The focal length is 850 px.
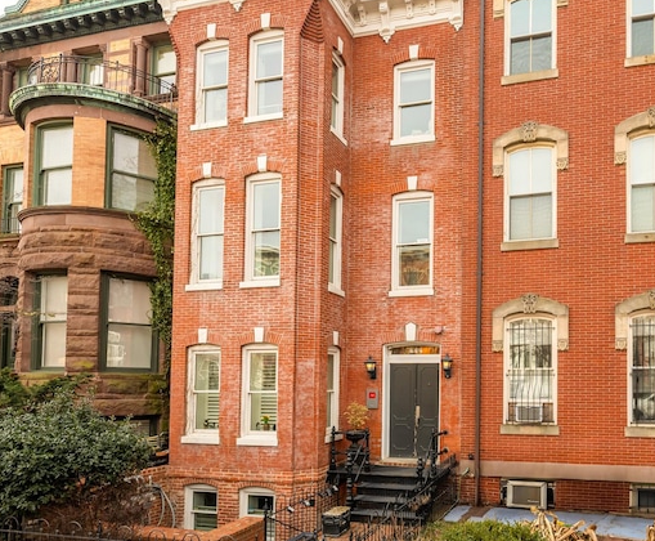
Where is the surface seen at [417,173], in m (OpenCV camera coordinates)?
(2.04, -2.21, 19.25)

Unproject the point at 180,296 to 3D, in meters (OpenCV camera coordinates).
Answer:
(-3.26, 0.59, 18.74)

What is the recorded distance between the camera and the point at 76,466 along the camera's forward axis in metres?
12.9

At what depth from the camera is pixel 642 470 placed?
16412mm

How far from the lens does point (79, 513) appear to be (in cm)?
1305

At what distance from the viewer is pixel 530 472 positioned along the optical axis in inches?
675

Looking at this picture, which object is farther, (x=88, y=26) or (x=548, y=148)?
(x=88, y=26)

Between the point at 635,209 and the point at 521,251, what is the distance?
2.36 m

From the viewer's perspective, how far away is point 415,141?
63.4 ft

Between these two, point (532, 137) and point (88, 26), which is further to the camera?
point (88, 26)

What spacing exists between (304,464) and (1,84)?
14088 millimetres

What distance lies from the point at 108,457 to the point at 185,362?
518cm

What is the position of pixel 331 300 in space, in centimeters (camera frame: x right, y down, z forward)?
(8, 66, 1847)

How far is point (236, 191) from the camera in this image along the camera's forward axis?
724 inches

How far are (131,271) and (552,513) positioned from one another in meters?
10.5

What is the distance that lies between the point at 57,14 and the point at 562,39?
1308 cm

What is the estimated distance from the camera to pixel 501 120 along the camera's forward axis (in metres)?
18.2

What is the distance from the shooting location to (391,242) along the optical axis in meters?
19.3

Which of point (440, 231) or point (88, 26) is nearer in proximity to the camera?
point (440, 231)

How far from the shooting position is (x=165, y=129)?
2064 centimetres

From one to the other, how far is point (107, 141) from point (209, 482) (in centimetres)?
816
